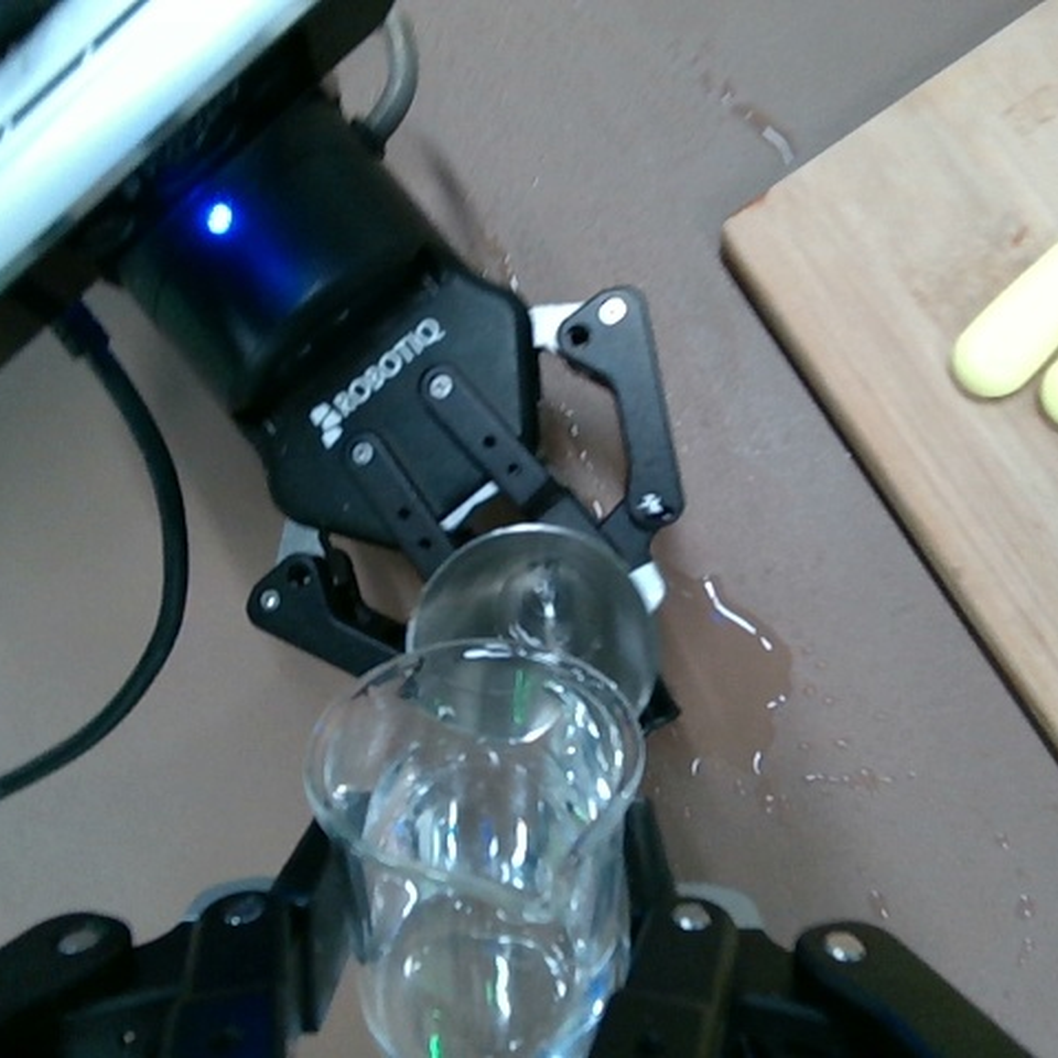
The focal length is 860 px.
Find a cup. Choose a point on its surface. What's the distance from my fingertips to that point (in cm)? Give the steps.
Where the fingertips would meet: at (493, 843), depth ≈ 16.4 cm
Cup: at (472, 776), depth ≈ 13.9 cm
Forward = object depth − fingertip depth = 13.9 − 16.4 = -2.5 cm
Right of the fingertips ≈ -0.2 cm
Down from the fingertips ≈ -2.0 cm
Distance = √(forward² + right² + down²) = √((-2.5)² + (-0.2)² + (-2.0)²) = 3.2 cm
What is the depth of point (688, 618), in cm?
27.6
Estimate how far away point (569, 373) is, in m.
0.289
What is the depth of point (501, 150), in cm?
29.9
